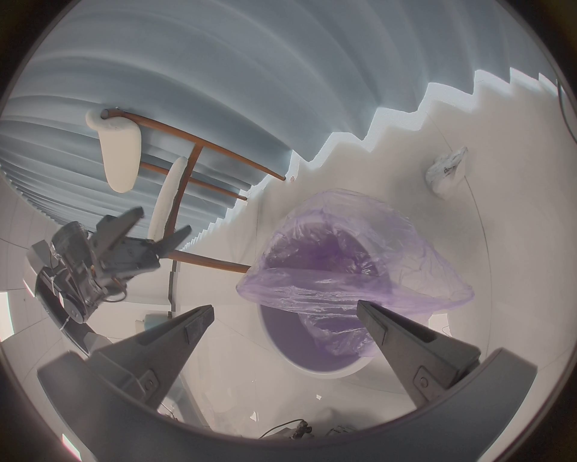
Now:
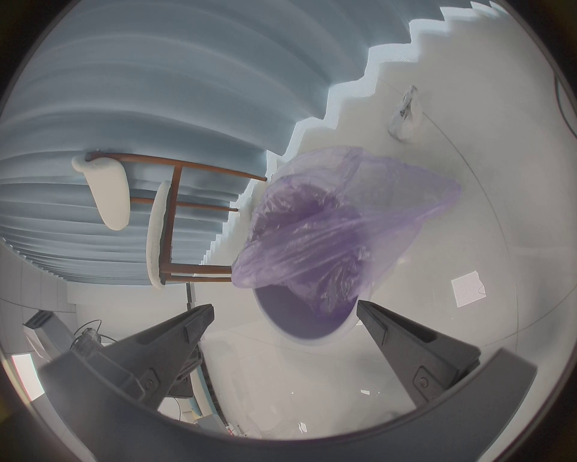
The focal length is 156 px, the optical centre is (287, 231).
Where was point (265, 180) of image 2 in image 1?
[283, 179]
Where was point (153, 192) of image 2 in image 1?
[165, 163]
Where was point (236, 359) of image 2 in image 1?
[209, 341]
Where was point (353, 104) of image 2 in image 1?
[396, 135]
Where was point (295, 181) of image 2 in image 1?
[338, 227]
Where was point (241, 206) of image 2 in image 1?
[250, 196]
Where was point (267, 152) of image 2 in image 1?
[292, 152]
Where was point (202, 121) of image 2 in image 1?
[237, 105]
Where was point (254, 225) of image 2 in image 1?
[274, 243]
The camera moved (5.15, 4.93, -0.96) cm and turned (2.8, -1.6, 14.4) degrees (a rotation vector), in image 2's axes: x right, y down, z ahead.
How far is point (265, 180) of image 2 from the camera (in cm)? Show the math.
Same point in image 1: (283, 179)
Lens distortion: small
Corrected for the turn = (283, 179) rotated by (-2.8, 1.6, -14.4) degrees = (276, 189)
Disparity in x = 276 − 265 = 11 px
Pixels from centre = 276 − 287 = -11 px
Depth = (focal length × move right − pixels from centre × move ahead) / disparity = (156 × 5.15 − (-11) × (-0.96)) / 11 = (803.4 − 10.56) / 11 = 792.84 / 11 = 72.1 cm
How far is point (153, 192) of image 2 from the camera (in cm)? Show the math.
Same point in image 1: (165, 163)
Lens distortion: too large to triangulate
Depth by eye ≈ 60.9 cm
